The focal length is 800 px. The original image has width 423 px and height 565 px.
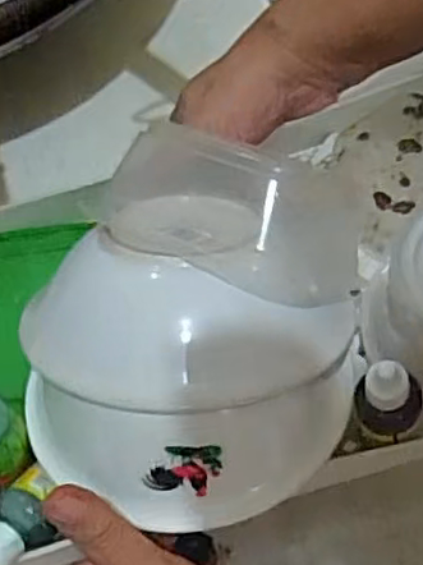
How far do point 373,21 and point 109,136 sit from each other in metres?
0.239

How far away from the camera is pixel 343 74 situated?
41.6cm

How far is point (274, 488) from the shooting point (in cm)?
33.8

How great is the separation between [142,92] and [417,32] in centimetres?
23.7

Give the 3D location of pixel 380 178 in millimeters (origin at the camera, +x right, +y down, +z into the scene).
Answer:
(84, -52, 400)

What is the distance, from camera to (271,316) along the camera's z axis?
1.062 feet

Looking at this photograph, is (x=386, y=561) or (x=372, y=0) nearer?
(x=372, y=0)

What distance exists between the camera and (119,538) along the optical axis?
31.0 centimetres

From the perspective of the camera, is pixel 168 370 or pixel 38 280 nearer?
pixel 168 370

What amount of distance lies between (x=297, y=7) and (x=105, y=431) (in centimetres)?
22.0

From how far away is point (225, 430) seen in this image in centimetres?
31.7

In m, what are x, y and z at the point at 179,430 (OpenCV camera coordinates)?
(-0.013, 0.058, 0.315)

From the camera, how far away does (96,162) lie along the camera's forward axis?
22.28 inches

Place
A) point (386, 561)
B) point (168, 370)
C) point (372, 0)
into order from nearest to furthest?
point (168, 370), point (372, 0), point (386, 561)

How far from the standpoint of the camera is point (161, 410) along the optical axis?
1.016 ft

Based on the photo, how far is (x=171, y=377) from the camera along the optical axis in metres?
0.304

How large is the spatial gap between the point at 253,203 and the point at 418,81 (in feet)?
0.416

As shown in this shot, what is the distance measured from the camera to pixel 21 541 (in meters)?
0.341

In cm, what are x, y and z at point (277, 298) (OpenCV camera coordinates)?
(2.7, 0.7, 32.7)

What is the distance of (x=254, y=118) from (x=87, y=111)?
201 millimetres

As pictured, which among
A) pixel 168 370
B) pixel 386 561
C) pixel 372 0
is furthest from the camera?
pixel 386 561
